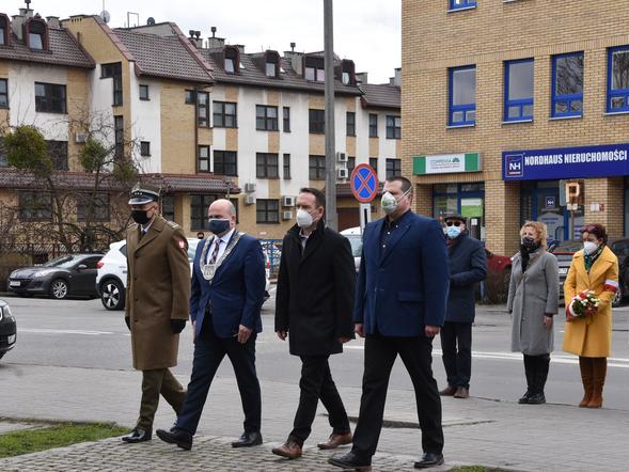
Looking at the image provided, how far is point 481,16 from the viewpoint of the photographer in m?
32.6

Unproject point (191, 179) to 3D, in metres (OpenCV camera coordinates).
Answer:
(-6.63, -3.03, 63.32)

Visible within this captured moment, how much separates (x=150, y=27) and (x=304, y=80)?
389 inches

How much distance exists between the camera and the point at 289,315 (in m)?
8.42

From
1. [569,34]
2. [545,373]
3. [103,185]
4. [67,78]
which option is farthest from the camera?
[67,78]

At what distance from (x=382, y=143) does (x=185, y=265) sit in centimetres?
6791

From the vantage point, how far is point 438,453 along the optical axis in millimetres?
7586

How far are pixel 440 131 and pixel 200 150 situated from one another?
34070mm

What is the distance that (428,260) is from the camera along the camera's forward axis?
7680 millimetres

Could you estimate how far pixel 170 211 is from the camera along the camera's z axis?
63.5 meters

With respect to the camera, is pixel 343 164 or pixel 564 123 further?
pixel 343 164

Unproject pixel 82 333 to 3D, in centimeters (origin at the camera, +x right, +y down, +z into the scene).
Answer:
(-391, 165, 1979)

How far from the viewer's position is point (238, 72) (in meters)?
69.0

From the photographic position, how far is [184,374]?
1414cm

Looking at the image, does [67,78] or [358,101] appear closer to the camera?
[67,78]

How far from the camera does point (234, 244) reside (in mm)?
8652

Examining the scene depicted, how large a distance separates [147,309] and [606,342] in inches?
179

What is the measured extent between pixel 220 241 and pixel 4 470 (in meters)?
2.25

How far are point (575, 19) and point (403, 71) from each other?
579 cm

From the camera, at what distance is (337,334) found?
825 centimetres

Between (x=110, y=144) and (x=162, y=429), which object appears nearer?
(x=162, y=429)

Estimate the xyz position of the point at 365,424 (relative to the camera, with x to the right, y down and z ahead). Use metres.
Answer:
(0.33, 1.22, 7.62)

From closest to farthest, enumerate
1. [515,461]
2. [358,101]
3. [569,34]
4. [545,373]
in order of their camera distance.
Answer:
[515,461]
[545,373]
[569,34]
[358,101]
